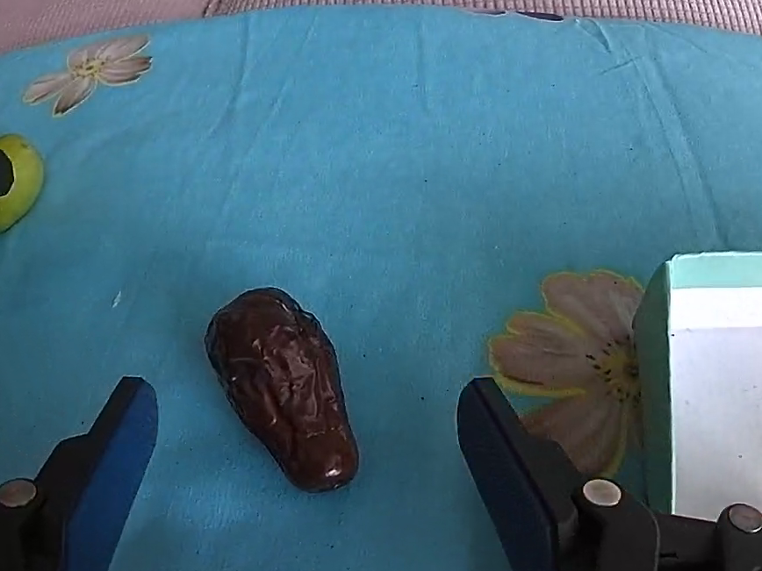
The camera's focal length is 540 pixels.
Q: Suppose the green fruit at x=24, y=191 gets towed away from the dark date. Which side of the green fruit at x=24, y=191 is at the front, right or left?
A: left
Q: A tight bounding box around the green fruit at x=24, y=191 must grow to also include the dark date. Which side edge has to be pushed outward, the left or right one?
A: right
Q: Suppose the dark date and the green fruit at x=24, y=191 were shifted, keeping their distances from the camera, so it looked straight through both. Which would be in front, the dark date or the green fruit at x=24, y=191?
A: the dark date
Q: Sorting objects by depth in ascending order, with depth measured from the camera, which comes last, the dark date or the green fruit at x=24, y=191?
A: the green fruit
Q: Would the left arm have the shorter reach to the tray at x=744, y=272, if arms stood at the photo's left and right edges?
A: no
Q: Suppose a robot must pull the tray at x=744, y=272, not push it, so it lines up with the image centre. Which side of the tray at x=744, y=272 should the gripper hold, right or left?
A: left
